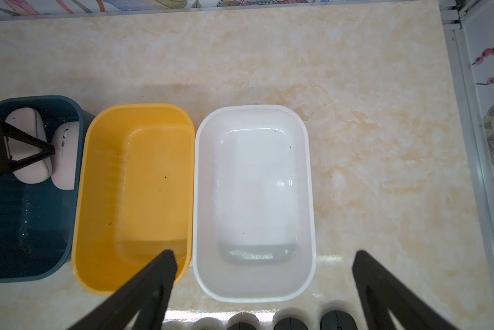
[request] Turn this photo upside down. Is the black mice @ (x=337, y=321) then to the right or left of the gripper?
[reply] Left
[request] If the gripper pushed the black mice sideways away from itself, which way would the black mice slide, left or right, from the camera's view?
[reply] Right
